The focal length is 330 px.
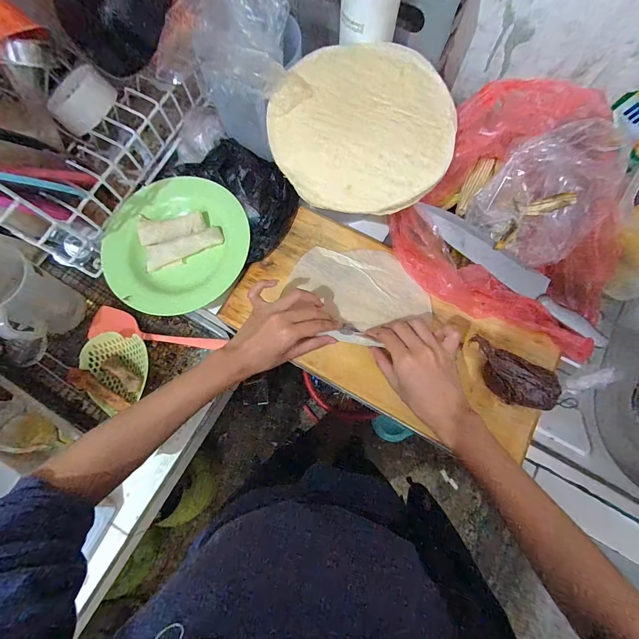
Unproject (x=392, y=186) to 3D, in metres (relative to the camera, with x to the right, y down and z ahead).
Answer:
(0.075, -0.136, 0.337)

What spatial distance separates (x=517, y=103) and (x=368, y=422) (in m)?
1.098

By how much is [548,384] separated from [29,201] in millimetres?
606

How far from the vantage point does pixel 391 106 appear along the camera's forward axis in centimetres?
35.2

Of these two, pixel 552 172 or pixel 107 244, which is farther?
pixel 107 244

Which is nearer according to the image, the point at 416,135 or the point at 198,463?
the point at 416,135

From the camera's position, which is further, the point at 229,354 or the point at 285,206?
the point at 285,206

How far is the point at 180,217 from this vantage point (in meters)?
0.446

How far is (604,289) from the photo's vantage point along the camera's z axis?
40.4 centimetres

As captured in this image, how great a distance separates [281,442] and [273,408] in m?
0.133

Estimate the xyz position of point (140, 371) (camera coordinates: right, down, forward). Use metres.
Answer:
(-0.338, 0.098, 0.623)

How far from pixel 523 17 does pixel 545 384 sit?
43.3 centimetres

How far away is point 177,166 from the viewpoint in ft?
1.593

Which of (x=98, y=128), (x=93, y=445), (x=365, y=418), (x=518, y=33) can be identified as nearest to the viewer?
(x=93, y=445)

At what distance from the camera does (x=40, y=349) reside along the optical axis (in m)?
0.631

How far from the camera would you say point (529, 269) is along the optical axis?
0.408 m

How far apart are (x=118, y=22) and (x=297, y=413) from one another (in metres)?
1.138

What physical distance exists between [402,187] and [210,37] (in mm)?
297

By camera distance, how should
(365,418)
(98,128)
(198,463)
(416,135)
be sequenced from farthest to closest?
1. (365,418)
2. (198,463)
3. (98,128)
4. (416,135)

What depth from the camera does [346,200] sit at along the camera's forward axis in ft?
1.114

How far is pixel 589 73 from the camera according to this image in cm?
40.7

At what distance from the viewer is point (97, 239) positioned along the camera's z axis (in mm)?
452

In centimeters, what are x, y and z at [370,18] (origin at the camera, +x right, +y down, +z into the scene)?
(5.5, -32.9, 36.1)
